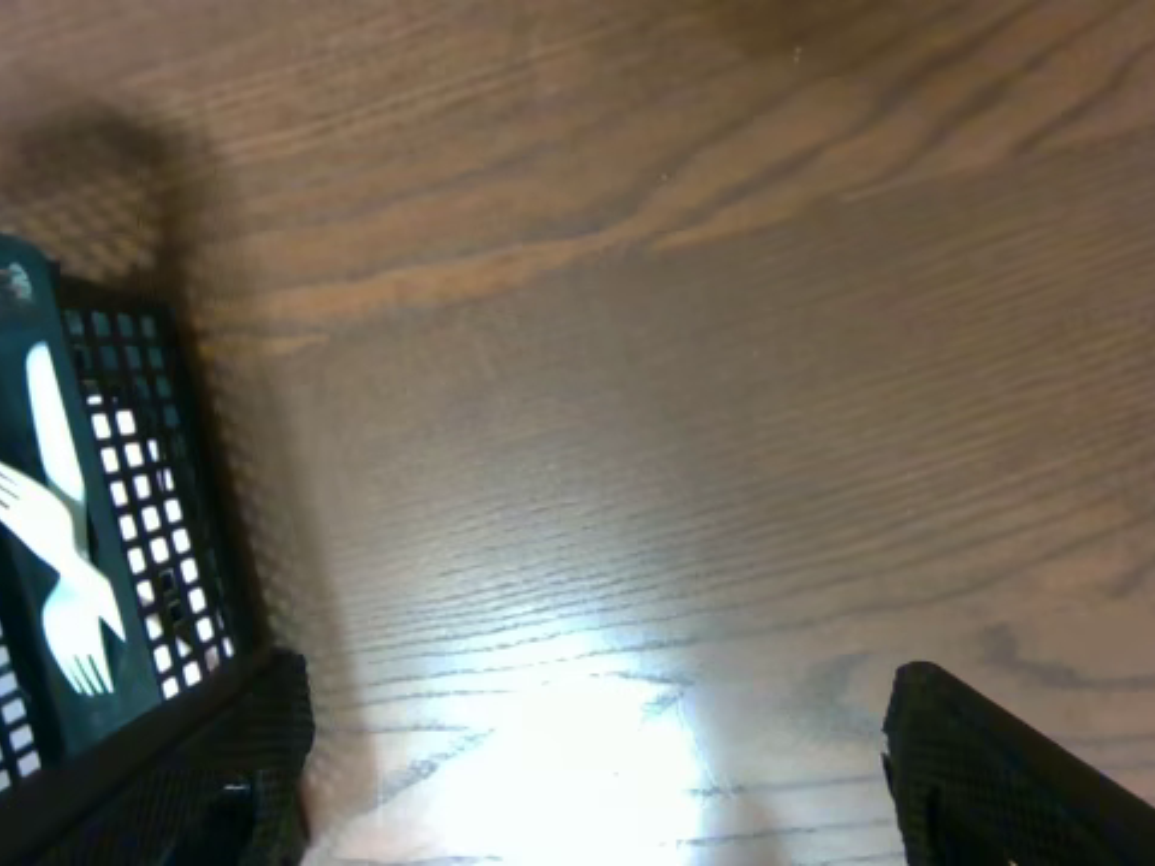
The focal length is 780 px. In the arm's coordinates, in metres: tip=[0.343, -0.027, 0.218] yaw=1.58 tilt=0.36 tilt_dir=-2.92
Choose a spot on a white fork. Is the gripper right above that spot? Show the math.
White fork: pixel (8, 494)
Going straight down, the gripper lands at: (639, 472)
Gap right in the picture: about -0.269 m
Gap up in the picture: about -0.011 m
Picture right, in the arm's axes = (cos(yaw), sin(yaw)) = (cos(1.58), sin(1.58)) = (-0.009, 1.000)
Picture up, in the arm's axes = (-sin(yaw), cos(yaw)) = (-1.000, -0.009)
Move = gap right * picture right + gap up * picture up = -0.269 * (-0.009, 1.000) + (-0.011) * (-1.000, -0.009) = (0.013, -0.269) m
Goal = tip + move = (0.343, -0.027) + (0.013, -0.269) = (0.356, -0.296) m
Distance to move = sqrt(0.013^2 + (-0.269)^2) = 0.269 m
Lined up (within 0.02 m)? 0.269 >= 0.02, so no
